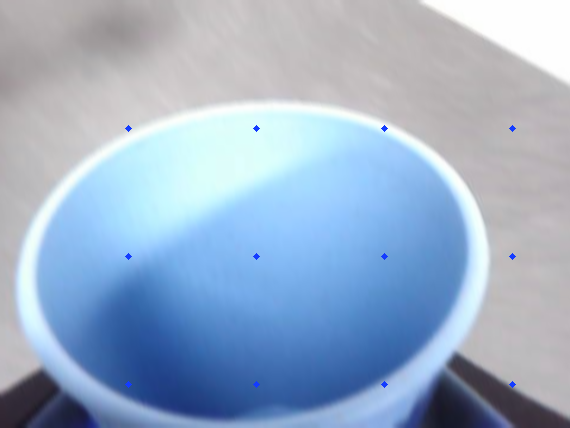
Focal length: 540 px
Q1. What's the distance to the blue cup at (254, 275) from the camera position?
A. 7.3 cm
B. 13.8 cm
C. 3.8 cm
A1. B

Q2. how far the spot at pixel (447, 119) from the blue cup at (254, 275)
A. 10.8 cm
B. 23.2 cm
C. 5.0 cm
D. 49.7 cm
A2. D

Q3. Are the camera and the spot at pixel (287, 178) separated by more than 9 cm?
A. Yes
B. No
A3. A

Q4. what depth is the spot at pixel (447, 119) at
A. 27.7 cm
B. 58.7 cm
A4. B

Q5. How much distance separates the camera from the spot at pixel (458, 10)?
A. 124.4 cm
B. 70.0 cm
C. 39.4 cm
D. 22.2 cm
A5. B

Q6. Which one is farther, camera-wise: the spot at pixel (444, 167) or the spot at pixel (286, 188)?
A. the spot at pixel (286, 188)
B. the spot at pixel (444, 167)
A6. A

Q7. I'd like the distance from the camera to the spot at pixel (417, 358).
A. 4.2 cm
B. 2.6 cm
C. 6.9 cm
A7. C

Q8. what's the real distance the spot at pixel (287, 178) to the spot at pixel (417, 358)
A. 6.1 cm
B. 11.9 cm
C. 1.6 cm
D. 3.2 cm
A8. A

